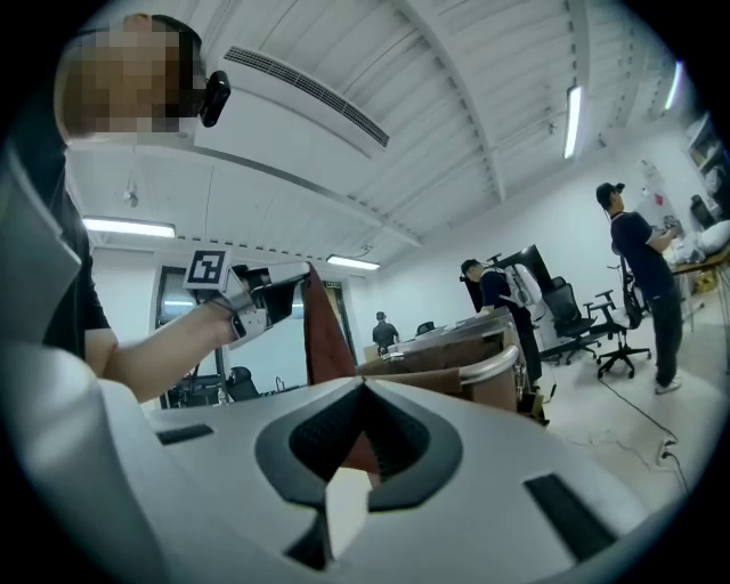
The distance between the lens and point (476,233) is 2.9m.
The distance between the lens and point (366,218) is 2.4m.
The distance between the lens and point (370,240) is 3.2m.
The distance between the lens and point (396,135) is 1.4m.
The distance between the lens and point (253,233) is 2.3m.
